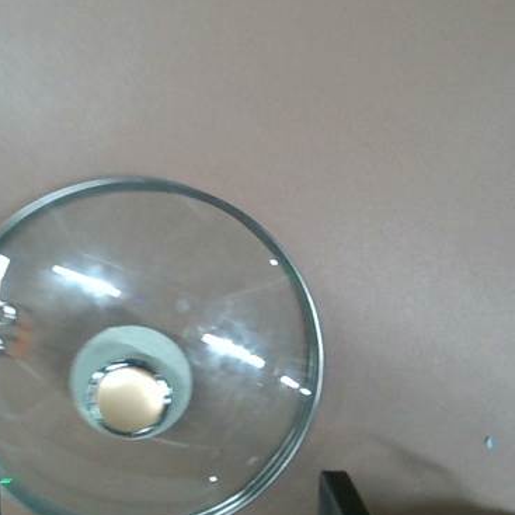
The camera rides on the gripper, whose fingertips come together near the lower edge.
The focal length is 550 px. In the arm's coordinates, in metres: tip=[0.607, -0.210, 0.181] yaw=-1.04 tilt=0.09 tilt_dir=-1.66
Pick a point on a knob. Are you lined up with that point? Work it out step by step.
Knob: pixel (131, 395)
Where the gripper would land: (157, 375)
Error right in the picture ≈ -0.014 m
Error up in the picture ≈ -0.009 m
Picture right, in the arm's axes = (cos(yaw), sin(yaw)) = (cos(-1.04), sin(-1.04)) = (0.506, -0.862)
Picture up, in the arm's axes = (-sin(yaw), cos(yaw)) = (0.862, 0.506)
Move = error right × picture right + error up × picture up = -0.014 × (0.506, -0.862) + (-0.009) × (0.862, 0.506) = (-0.015, 0.008) m
New position = tip + move = (0.607, -0.210) + (-0.015, 0.008) = (0.592, -0.202) m
Length of the move = √((-0.015)² + 0.008²) = 0.017 m
Lined up (within 0.02 m)? 0.017 < 0.02, so yes
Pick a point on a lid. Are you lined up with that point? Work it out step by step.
Lid: pixel (204, 303)
Where the gripper would land: (157, 375)
Error right in the picture ≈ 0.031 m
Error up in the picture ≈ 0.028 m
Picture right, in the arm's axes = (cos(yaw), sin(yaw)) = (cos(-1.04), sin(-1.04)) = (0.506, -0.862)
Picture up, in the arm's axes = (-sin(yaw), cos(yaw)) = (0.862, 0.506)
Move = error right × picture right + error up × picture up = 0.031 × (0.506, -0.862) + 0.028 × (0.862, 0.506) = (0.040, -0.013) m
New position = tip + move = (0.607, -0.210) + (0.040, -0.013) = (0.647, -0.223) m
Length of the move = √(0.040² + (-0.013)²) = 0.042 m
Lined up (within 0.02 m)? 0.042 ≥ 0.02, so no
